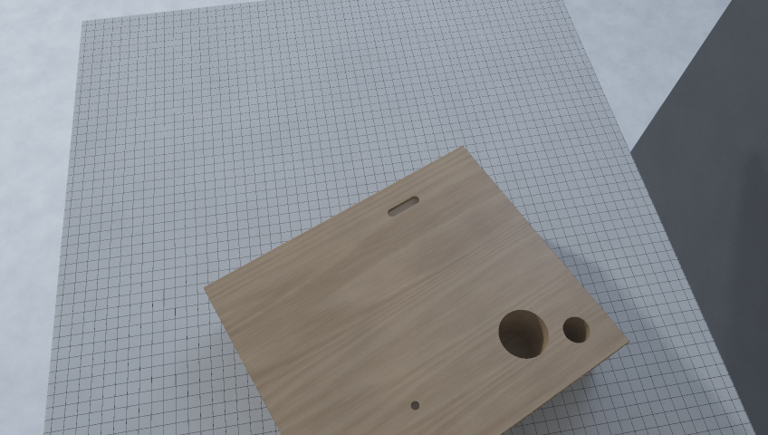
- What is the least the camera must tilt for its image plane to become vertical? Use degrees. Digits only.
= 62
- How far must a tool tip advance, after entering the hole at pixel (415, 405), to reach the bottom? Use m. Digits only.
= 0.005
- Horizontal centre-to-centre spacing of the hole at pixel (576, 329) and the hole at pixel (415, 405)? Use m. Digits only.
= 0.117
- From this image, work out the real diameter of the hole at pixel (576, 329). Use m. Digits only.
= 0.018
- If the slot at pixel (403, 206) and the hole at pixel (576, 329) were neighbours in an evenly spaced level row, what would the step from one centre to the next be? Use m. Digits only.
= 0.144
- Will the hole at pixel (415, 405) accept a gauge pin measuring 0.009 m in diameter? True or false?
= false
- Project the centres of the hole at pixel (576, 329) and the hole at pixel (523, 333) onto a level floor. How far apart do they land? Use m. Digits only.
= 0.035
